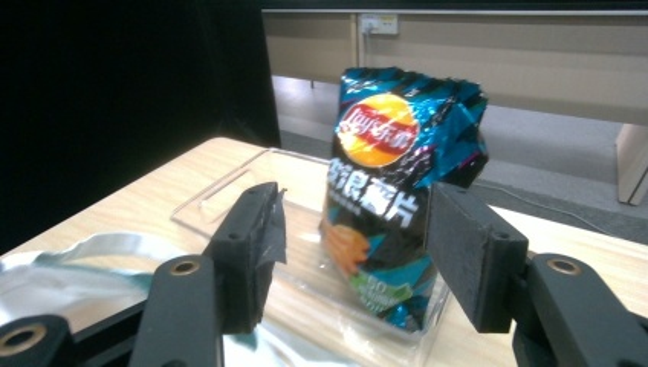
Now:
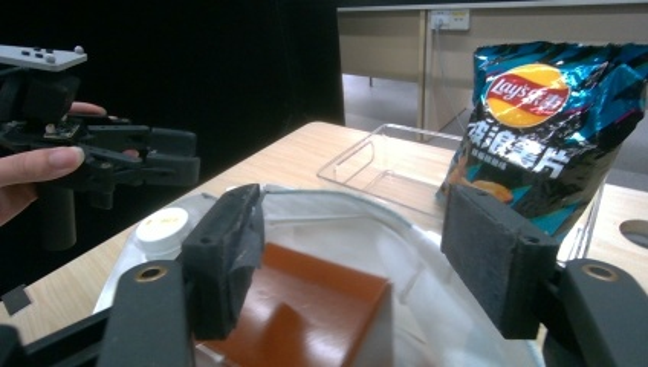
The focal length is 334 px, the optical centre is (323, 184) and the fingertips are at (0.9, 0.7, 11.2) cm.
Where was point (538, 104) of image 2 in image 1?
[389, 141]
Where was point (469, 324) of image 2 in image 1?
out of view
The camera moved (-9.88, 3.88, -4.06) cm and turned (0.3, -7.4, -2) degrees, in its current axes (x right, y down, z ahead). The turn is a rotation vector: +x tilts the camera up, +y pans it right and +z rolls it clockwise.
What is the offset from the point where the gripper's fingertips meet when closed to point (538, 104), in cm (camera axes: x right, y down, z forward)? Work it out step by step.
Match in image 1: (389, 141)
Lens distortion: small
Corrected for the turn = (389, 141) rotated by (-0.3, 7.4, 2) degrees = (437, 144)
Disparity in x = 437 − 538 = -101 px
Pixels from centre = 437 − 323 = 114 px
Depth = (focal length × move right − pixels from centre × move ahead) / disparity = (334 × (-9.88) − 114 × (-4.06)) / (-101) = (-3299.92 − (-462.84)) / (-101) = -2837.08 / (-101) = 28.1 cm
Right of the camera ≈ 18.3 cm
Down from the camera ≈ -6.8 cm
From the fingertips = (right, down, depth) − fingertips = (18.3, -6.8, 28.1) − (0.9, 0.7, 11.2) = (17.4, -7.5, 16.9) cm
Between the fingers? no
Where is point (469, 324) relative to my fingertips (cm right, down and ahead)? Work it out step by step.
Match in image 1: out of view, so can't triangulate
Depth ≈ 18.3 cm
Right of the camera ≈ 8.1 cm
Down from the camera ≈ 7.8 cm
From the fingertips = (right, down, depth) − fingertips = (8.1, 7.8, 18.3) − (0.9, 0.7, 11.2) = (7.2, 7.1, 7.1) cm
Between the fingers? no
